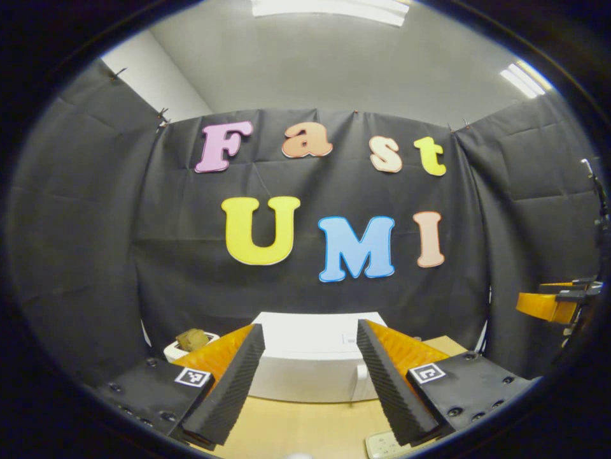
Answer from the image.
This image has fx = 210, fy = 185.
Operator: How much distance separates the camera from the microwave near column 314, row 373? Answer in a sentence.
Robot: From the viewpoint of this photo, the microwave near column 314, row 373 is 37.1 centimetres away.
Operator: Is it more than 50 centimetres from the camera to the surface at column 368, row 288? True or false?
Robot: true
Operator: What's the camera's distance to the surface at column 414, row 94? Answer in a sentence.
Robot: The camera sees the surface at column 414, row 94 at a depth of 173.0 centimetres.
Operator: Estimate the camera's range to the surface at column 231, row 249. Answer in a sentence.
Robot: In camera coordinates, the surface at column 231, row 249 has a depth of 81.3 centimetres.
Operator: Identify the one closer to the camera: the surface at column 306, row 113 or the surface at column 351, row 278. Answer in a sentence.
Robot: Measured from the camera, the closer of the surface at column 306, row 113 and the surface at column 351, row 278 is the surface at column 351, row 278.
Operator: What's the depth to the surface at column 331, row 282? Answer in a sentence.
Robot: The distance between the lens and the surface at column 331, row 282 is 82.7 centimetres.
